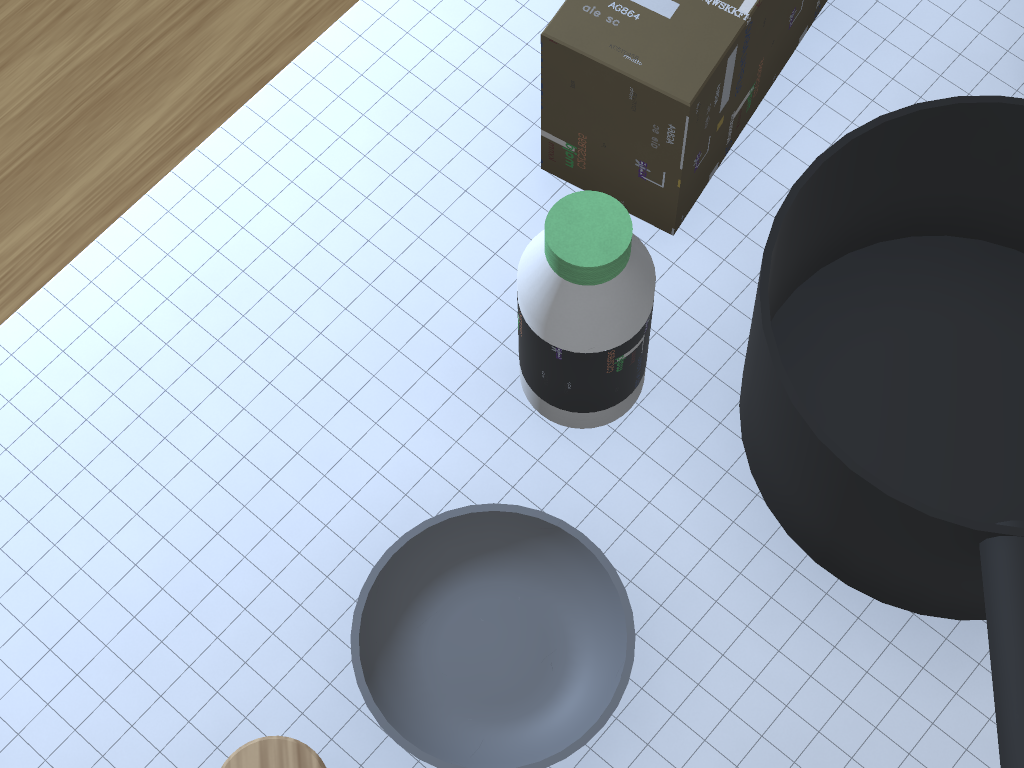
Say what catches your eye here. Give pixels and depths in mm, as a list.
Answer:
- bottle [584, 312]: 614 mm

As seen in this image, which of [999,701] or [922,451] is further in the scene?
[922,451]

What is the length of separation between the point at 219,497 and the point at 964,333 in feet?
0.981

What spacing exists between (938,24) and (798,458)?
25.6cm

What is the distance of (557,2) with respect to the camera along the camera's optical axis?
2.555ft

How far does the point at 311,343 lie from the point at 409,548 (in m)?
0.105

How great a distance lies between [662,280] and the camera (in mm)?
718

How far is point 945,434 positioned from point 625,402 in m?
0.124

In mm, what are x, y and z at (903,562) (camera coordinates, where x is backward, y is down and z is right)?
(-615, 62, 136)

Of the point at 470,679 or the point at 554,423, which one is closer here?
the point at 470,679

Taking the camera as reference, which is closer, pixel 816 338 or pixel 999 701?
pixel 999 701

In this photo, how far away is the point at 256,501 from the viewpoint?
26.76 inches

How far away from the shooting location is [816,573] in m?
0.664

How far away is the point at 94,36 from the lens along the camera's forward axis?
1771mm

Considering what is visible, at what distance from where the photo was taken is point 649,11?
0.660 metres

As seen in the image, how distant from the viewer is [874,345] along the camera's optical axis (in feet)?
2.295

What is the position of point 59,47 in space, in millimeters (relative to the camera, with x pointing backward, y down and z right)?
(-1766, -335, -451)

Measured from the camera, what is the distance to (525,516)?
65.3cm
